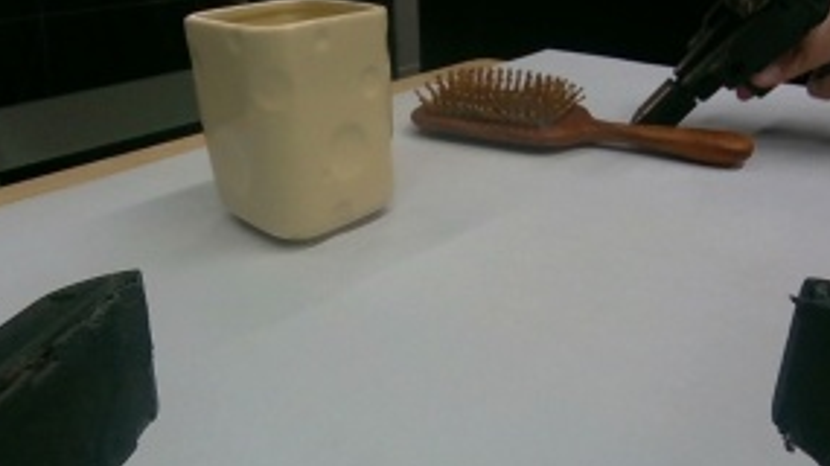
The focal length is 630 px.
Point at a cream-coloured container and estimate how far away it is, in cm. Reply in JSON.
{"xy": [289, 68], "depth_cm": 28.7}
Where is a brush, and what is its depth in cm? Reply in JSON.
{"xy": [514, 106], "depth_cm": 44.7}
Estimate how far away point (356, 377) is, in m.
0.242
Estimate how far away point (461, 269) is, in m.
0.311
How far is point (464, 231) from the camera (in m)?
0.346
